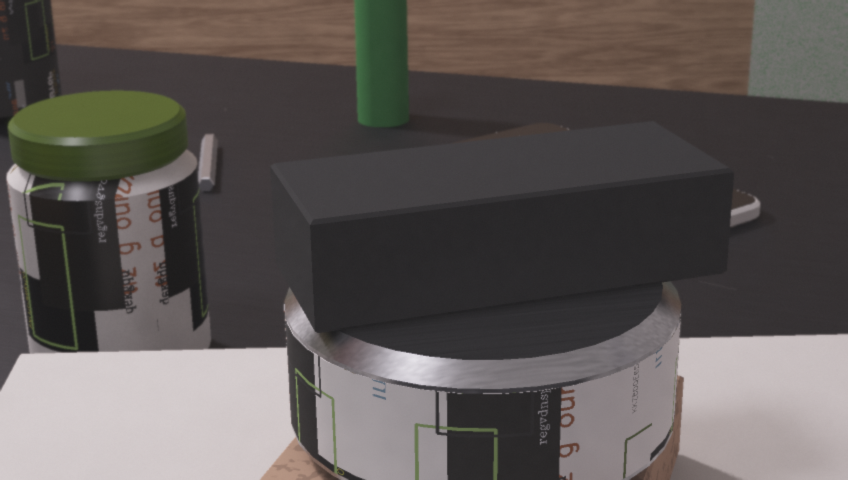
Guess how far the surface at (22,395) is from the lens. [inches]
14.6 in or so.
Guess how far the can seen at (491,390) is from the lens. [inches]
10.2 in or so.
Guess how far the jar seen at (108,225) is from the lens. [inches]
17.9 in or so.
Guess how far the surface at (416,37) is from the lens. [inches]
124.0 in or so.
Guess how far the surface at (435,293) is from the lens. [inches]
10.9 in or so.
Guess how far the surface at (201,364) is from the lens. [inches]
15.2 in or so.
